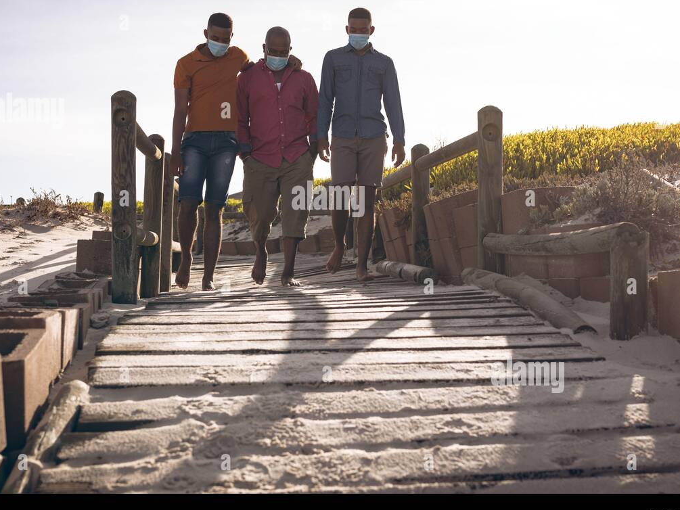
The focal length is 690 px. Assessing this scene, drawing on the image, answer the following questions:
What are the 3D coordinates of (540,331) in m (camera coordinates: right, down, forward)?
(1.05, 0.40, 3.63)

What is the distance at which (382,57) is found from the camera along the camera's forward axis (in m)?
5.69

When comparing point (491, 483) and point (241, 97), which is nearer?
point (491, 483)

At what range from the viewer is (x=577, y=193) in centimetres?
523

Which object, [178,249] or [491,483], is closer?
[491,483]

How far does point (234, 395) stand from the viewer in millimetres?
2686

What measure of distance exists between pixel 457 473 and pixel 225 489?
0.73m

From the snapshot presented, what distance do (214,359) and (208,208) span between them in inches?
103

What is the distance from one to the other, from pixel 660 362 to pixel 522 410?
1.04 metres

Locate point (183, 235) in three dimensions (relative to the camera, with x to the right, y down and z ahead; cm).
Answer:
(-126, -16, 555)

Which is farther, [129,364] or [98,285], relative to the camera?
[98,285]

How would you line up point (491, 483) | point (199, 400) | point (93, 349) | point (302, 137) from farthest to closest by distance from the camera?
point (302, 137) > point (93, 349) > point (199, 400) > point (491, 483)

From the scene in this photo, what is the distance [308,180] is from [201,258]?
7.28 m

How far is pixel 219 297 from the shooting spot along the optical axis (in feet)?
15.2

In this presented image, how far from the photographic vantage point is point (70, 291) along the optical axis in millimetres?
3859

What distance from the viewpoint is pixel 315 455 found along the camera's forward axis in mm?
2291

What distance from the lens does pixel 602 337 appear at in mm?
3626

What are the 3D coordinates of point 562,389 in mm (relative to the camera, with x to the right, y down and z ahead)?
(913, 553, 2868)

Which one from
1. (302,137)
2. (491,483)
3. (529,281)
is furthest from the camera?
(302,137)

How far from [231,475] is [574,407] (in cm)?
136

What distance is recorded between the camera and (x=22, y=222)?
11723mm

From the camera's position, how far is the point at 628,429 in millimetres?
2552

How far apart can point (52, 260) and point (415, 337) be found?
6874 millimetres
